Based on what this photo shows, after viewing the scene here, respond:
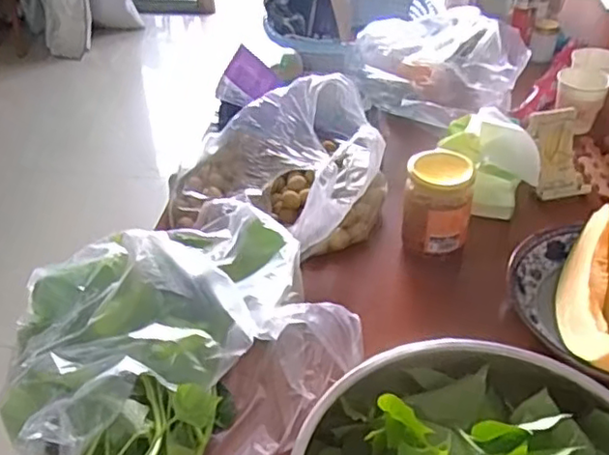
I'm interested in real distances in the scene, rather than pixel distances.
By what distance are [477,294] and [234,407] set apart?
348 mm

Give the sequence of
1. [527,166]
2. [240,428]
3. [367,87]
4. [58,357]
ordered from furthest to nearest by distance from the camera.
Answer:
[367,87], [527,166], [240,428], [58,357]

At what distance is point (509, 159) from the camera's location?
73.3 cm

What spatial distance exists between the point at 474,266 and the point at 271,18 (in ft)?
1.911

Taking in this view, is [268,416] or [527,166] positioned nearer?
[268,416]

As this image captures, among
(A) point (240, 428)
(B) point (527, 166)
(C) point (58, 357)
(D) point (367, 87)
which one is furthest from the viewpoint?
(D) point (367, 87)

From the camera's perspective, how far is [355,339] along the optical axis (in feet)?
1.664

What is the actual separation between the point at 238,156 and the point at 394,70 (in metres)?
0.295

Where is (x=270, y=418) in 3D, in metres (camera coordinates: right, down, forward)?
(-0.031, 0.172, 0.558)

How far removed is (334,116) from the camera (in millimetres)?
831

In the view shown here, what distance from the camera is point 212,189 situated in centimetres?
77.2

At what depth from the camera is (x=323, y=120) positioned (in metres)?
0.831

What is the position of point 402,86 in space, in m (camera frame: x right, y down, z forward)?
(0.145, -0.208, 0.923)

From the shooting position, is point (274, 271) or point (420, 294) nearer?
point (274, 271)

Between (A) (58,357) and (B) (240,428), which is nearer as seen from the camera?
(A) (58,357)

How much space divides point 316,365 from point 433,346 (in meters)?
0.119

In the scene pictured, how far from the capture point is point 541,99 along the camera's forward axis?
95.1cm

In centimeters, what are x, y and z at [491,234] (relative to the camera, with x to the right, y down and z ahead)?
(22.8, 0.8, 76.1)

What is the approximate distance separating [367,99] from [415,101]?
3.45 inches

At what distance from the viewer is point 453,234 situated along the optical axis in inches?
27.03

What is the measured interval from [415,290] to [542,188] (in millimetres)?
211

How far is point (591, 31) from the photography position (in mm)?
1230

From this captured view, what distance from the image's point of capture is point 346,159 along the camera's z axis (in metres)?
0.758
